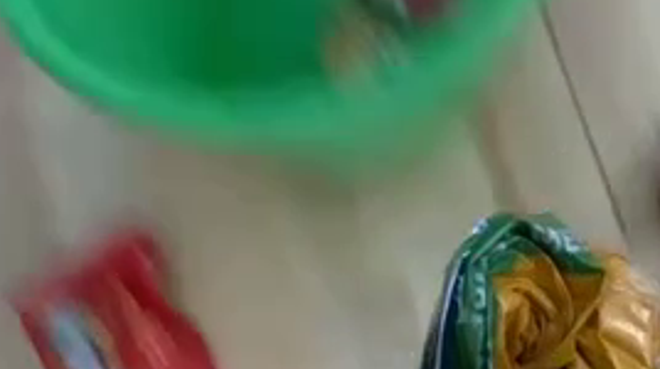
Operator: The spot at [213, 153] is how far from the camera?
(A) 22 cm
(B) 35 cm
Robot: B
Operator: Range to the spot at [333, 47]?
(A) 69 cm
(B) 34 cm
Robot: B
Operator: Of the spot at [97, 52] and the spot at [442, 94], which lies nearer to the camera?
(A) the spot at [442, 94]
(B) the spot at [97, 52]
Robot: A
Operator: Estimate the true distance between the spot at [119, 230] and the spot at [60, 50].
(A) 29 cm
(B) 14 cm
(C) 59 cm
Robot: B
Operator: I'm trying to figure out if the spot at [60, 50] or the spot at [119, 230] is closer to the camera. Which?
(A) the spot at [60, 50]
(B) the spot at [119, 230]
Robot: A
